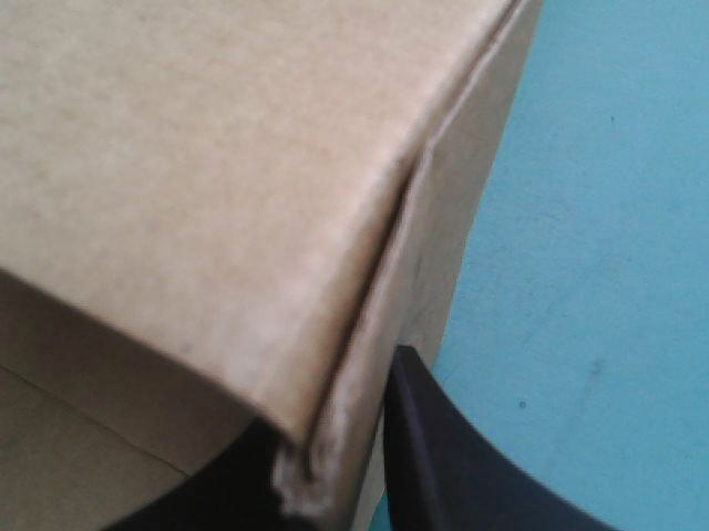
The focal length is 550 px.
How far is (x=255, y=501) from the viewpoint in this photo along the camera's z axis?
0.210 ft

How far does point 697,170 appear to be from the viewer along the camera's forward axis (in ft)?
0.962

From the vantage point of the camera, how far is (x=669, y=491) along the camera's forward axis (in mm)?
223

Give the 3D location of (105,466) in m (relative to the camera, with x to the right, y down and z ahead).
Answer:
(-0.103, 0.094, 0.230)

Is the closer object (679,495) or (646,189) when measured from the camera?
(679,495)

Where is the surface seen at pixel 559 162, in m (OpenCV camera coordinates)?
(0.112, -0.042, 0.299)

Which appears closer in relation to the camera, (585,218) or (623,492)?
(623,492)

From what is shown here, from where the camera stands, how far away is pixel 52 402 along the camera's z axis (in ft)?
0.796

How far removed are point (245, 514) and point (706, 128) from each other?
0.334m

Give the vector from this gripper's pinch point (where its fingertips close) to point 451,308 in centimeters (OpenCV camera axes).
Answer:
(4.5, 0.1, 13.9)

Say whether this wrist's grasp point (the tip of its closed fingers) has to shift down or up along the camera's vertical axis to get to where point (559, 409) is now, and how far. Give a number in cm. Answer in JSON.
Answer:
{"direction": "down", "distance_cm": 4.2}

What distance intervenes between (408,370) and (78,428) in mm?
193

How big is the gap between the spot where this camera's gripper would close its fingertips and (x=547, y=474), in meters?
0.146

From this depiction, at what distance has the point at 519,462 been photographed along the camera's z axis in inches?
9.04

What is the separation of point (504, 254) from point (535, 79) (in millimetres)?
120

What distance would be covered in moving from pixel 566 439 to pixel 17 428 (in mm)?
235

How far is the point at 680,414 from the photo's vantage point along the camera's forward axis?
23.7cm

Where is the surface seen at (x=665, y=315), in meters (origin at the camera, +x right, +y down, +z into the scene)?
(0.145, 0.035, 0.257)

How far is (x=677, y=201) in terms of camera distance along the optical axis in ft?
0.935

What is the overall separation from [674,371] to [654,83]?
6.76 inches

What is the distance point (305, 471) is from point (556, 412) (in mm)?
196

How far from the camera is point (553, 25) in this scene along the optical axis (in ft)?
1.140

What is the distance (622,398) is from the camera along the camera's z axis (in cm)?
24.0

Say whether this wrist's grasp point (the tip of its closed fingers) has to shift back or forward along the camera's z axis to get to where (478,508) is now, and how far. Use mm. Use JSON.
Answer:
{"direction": "back", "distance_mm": 59}
